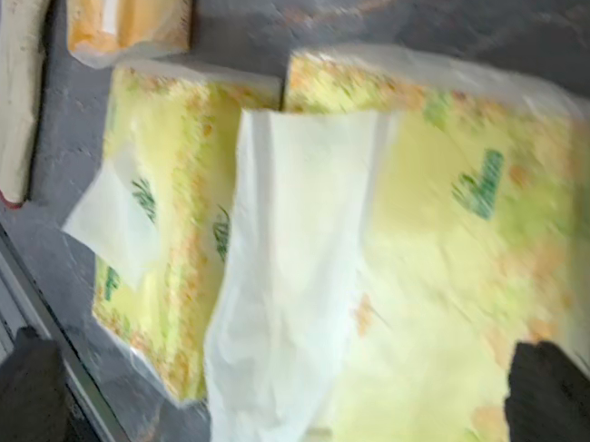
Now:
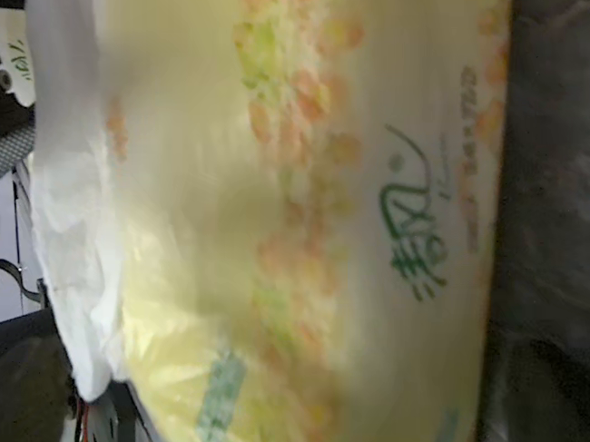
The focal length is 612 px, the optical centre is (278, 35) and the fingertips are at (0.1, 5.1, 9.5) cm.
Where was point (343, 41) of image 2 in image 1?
[562, 306]
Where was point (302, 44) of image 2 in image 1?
[538, 304]
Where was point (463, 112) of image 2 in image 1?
out of view
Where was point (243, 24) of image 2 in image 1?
[494, 281]
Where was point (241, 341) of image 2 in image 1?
out of view
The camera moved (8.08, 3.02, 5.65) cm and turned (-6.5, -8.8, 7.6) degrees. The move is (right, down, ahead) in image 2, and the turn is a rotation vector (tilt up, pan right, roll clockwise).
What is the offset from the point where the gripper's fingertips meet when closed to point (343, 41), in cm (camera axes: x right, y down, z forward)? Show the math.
Same point in image 1: (562, 306)
Lens distortion: small
With the camera's turn undone = (562, 306) rotated by (6.5, 8.8, -7.6) degrees = (703, 200)
Disparity in x = 703 − 343 = 360 px
Pixels from centre = 703 − 278 = 425 px
Depth = (focal length × move right − pixels from centre × move ahead) / disparity = (612 × 8.08 − 425 × 5.65) / 360 = (4944.96 − 2401.25) / 360 = 2543.71 / 360 = 7.1 cm
Right of the camera = (x − centre x) × depth / focal length = (343 − 278) × 7.1 / 612 = 0.8 cm
Down from the camera = (y − centre y) × depth / focal length = (41 − 35) × 7.1 / 612 = 0.1 cm
From the fingertips = (right, down, depth) − fingertips = (0.8, 0.1, 7.1) − (0.1, 5.1, 9.5) = (0.7, -5.0, -2.4) cm
Between the fingers? no
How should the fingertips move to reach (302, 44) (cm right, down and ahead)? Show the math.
Same point in image 1: (538, 304)
Lens distortion: small
With the camera's turn undone = (538, 304) rotated by (6.5, 8.8, -7.6) degrees = (675, 200)
Disparity in x = 675 − 302 = 373 px
Pixels from centre = 675 − 278 = 397 px
Depth = (focal length × move right − pixels from centre × move ahead) / disparity = (612 × 8.08 − 397 × 5.65) / 373 = (4944.96 − 2243.05) / 373 = 2701.91 / 373 = 7.2 cm
Right of the camera = (x − centre x) × depth / focal length = (302 − 278) × 7.2 / 612 = 0.3 cm
Down from the camera = (y − centre y) × depth / focal length = (44 − 35) × 7.2 / 612 = 0.1 cm
From the fingertips = (right, down, depth) − fingertips = (0.3, 0.1, 7.2) − (0.1, 5.1, 9.5) = (0.2, -5.0, -2.3) cm
Between the fingers? no
